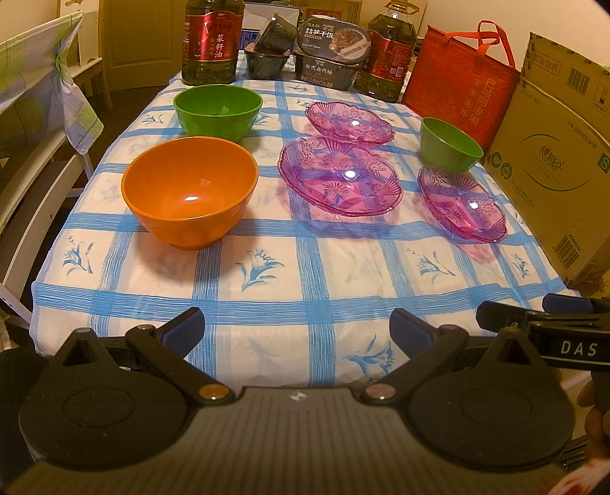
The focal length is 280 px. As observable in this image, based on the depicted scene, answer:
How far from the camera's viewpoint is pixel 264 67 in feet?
2.23

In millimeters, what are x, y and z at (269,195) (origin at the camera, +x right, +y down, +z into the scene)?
(-38, -64, 385)

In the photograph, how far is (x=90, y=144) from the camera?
74.6 cm

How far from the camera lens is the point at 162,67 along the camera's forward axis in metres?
1.64

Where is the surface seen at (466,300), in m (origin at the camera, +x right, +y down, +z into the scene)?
(0.219, 0.076, 0.317)

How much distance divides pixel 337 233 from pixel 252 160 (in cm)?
13.8

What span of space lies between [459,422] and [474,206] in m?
0.51

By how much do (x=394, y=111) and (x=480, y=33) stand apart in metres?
0.40

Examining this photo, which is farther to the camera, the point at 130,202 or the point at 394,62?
the point at 394,62

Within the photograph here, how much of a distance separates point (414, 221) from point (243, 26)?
3.547 feet

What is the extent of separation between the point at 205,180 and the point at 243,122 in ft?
0.42

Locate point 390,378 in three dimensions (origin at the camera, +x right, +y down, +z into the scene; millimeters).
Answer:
(24, 36, 65)

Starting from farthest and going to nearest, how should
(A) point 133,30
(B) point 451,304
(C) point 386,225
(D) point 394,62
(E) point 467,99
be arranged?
(A) point 133,30 > (D) point 394,62 > (E) point 467,99 > (C) point 386,225 > (B) point 451,304

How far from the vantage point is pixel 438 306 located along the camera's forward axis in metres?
0.31

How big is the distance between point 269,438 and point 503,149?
0.76 meters

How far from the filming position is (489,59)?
0.47 metres

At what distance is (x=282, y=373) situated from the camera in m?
0.24

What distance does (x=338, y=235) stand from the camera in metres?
0.36

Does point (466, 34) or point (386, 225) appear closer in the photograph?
point (386, 225)

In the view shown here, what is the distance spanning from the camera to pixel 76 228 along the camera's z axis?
289 millimetres

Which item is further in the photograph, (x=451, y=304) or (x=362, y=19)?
(x=362, y=19)

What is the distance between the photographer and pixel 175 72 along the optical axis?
1.69 m

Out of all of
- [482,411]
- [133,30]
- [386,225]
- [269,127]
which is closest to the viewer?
[482,411]
